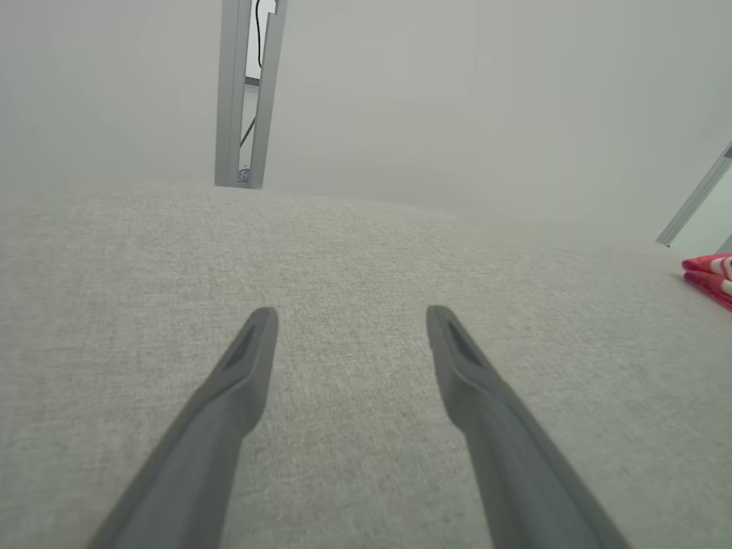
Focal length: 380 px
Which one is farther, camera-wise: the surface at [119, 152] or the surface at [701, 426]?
surface at [119, 152]
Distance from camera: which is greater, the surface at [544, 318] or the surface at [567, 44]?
surface at [567, 44]
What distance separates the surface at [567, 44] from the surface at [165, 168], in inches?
24.8
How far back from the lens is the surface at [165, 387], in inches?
4.5
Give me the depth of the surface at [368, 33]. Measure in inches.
19.1
